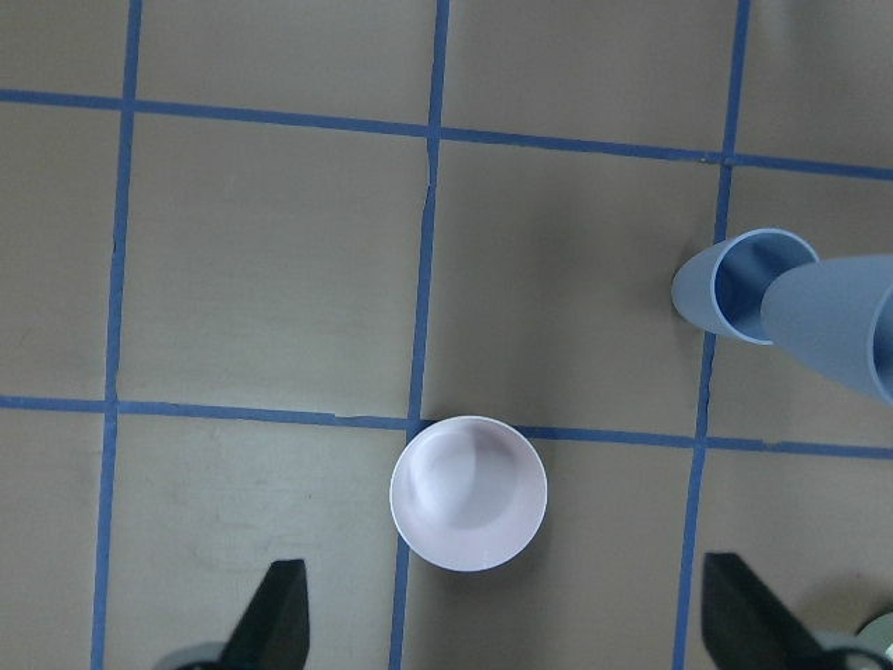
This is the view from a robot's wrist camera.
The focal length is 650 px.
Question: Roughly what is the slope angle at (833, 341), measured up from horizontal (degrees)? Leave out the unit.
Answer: 85

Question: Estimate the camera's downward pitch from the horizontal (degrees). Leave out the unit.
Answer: 86

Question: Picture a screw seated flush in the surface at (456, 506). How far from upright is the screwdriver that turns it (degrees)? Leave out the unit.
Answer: 2

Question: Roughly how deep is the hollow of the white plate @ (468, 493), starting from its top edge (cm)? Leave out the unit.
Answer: 4

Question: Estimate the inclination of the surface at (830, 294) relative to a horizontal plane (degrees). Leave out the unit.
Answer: 83

